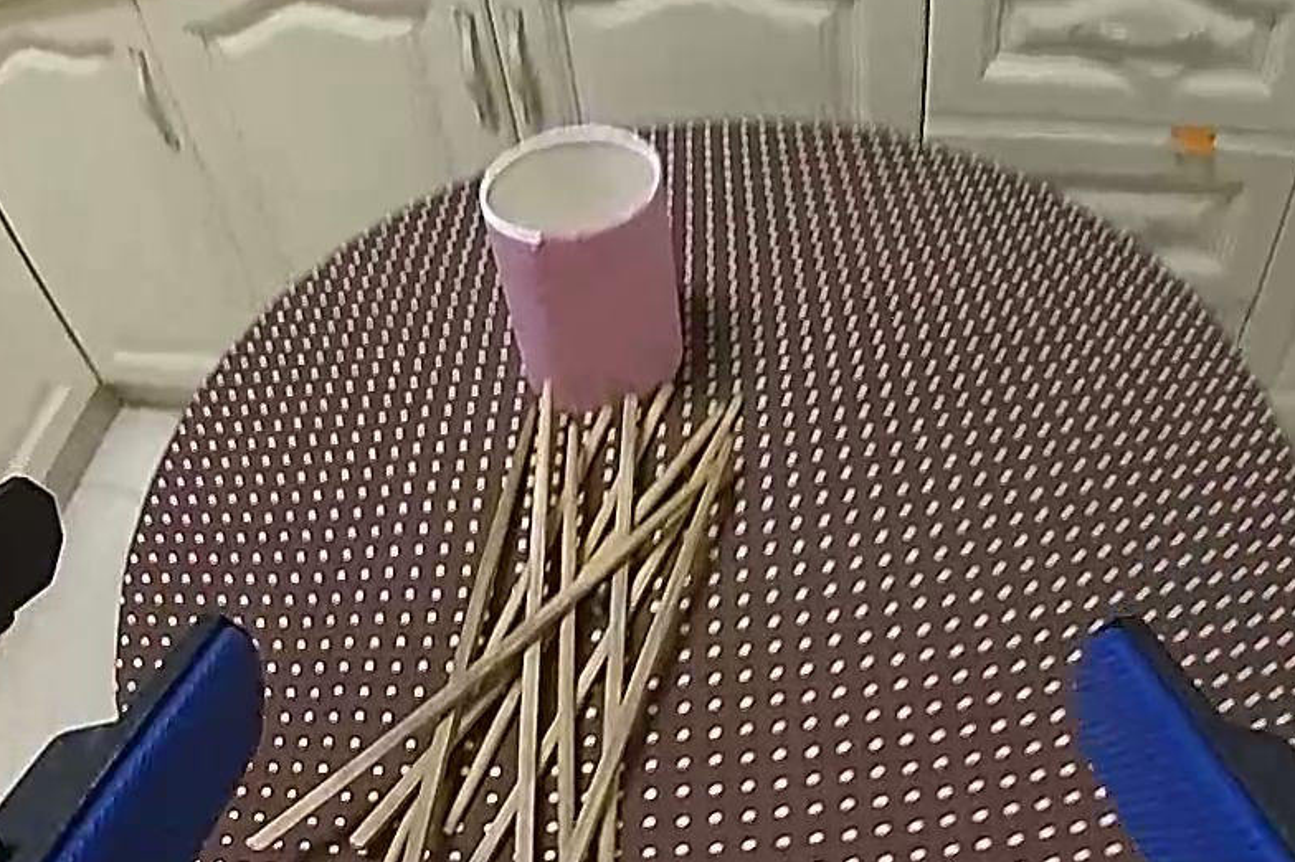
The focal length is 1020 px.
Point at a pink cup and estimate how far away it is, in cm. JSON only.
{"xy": [600, 238], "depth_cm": 41.0}
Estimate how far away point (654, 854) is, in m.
0.328
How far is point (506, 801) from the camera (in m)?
0.346
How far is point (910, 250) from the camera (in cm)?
54.1
